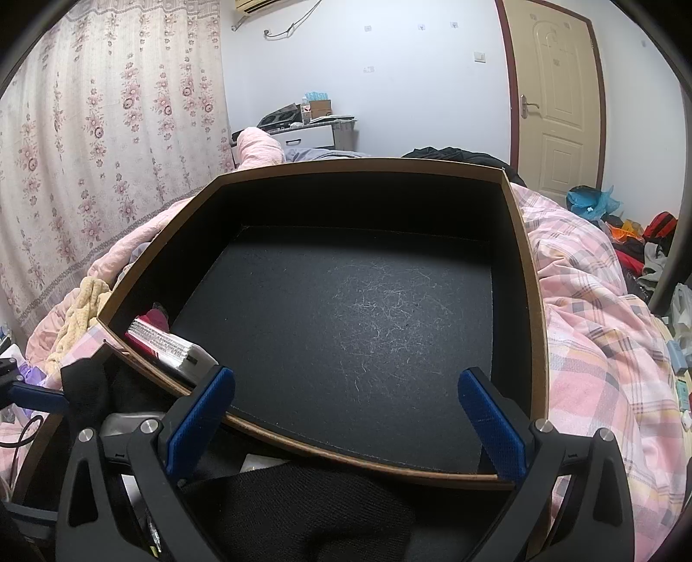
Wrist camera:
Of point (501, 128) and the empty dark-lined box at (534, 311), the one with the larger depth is point (501, 128).
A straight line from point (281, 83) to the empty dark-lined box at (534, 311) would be 2.47 meters long.
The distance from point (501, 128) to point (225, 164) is 2.16 meters.
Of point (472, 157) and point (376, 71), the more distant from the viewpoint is point (376, 71).
